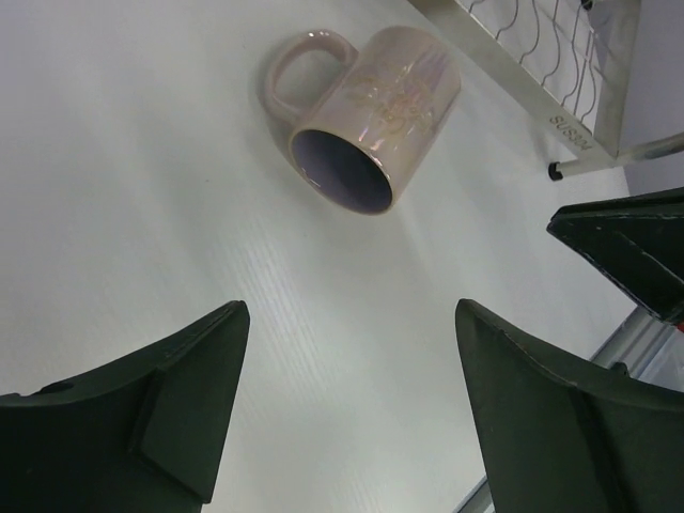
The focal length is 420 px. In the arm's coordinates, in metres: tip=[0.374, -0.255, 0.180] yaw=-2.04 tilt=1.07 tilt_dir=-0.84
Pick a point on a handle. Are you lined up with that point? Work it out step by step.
Handle: pixel (328, 42)
Spot straight below the gripper: (220, 302)
Gap right in the picture ≈ 0.076 m
Gap up in the picture ≈ 0.207 m
Picture right, in the arm's axes = (cos(yaw), sin(yaw)) = (cos(-2.04), sin(-2.04)) = (-0.452, -0.892)
Picture up, in the arm's axes = (-sin(yaw), cos(yaw)) = (0.892, -0.452)
Move = gap right × picture right + gap up × picture up = 0.076 × (-0.452, -0.892) + 0.207 × (0.892, -0.452) = (0.150, -0.161) m
Target = tip + move = (0.374, -0.255) + (0.150, -0.161) = (0.524, -0.416) m
Length of the move = √(0.150² + (-0.161)²) = 0.220 m
Lined up (within 0.02 m)? 0.220 ≥ 0.02, so no
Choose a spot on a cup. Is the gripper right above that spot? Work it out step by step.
Cup: pixel (359, 143)
Spot straight below the gripper: (220, 302)
Gap right in the picture ≈ 0.060 m
Gap up in the picture ≈ 0.099 m
Picture right, in the arm's axes = (cos(yaw), sin(yaw)) = (cos(-2.04), sin(-2.04)) = (-0.452, -0.892)
Picture up, in the arm's axes = (-sin(yaw), cos(yaw)) = (0.892, -0.452)
Move = gap right × picture right + gap up × picture up = 0.060 × (-0.452, -0.892) + 0.099 × (0.892, -0.452) = (0.061, -0.098) m
Target = tip + move = (0.374, -0.255) + (0.061, -0.098) = (0.435, -0.353) m
Length of the move = √(0.061² + (-0.098)²) = 0.115 m
Lined up (within 0.02 m)? 0.115 ≥ 0.02, so no
